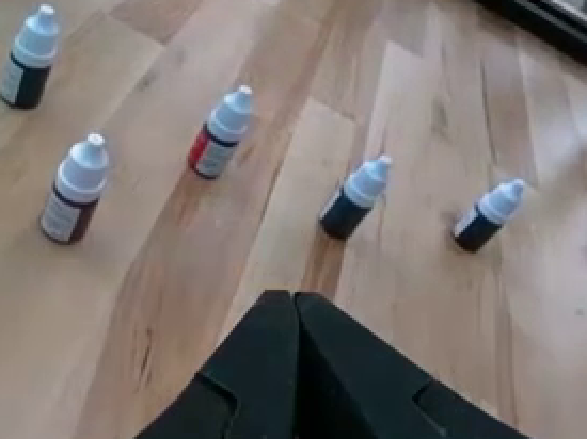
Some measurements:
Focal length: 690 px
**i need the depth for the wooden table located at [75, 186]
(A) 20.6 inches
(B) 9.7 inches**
(B)

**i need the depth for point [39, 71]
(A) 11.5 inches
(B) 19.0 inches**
(A)

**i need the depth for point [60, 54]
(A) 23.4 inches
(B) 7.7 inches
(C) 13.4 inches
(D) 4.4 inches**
(C)

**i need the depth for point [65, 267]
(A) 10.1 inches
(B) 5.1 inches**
(A)

